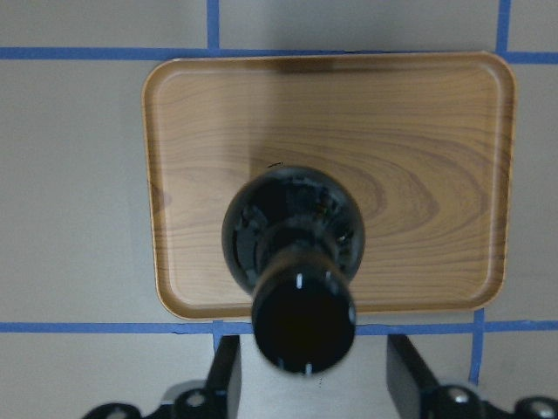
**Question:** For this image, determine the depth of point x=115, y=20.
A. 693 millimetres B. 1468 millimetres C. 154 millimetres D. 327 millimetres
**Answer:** D.

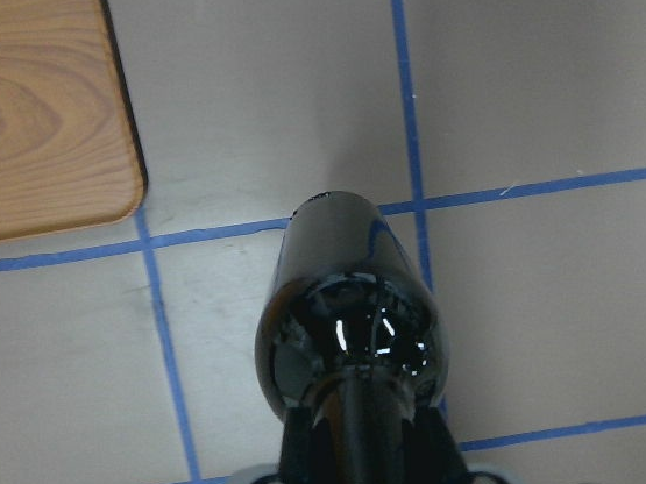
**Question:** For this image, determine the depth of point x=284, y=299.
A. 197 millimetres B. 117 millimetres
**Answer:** A.

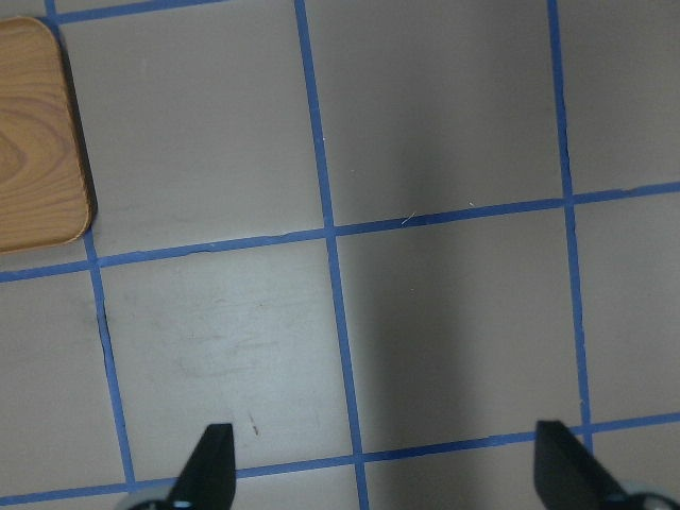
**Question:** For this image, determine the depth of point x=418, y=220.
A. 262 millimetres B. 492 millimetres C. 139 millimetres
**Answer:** B.

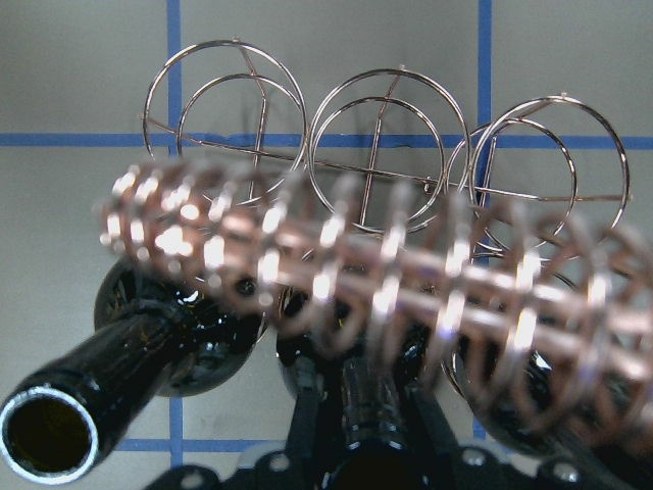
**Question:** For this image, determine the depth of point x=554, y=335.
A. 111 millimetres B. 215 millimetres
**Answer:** A.

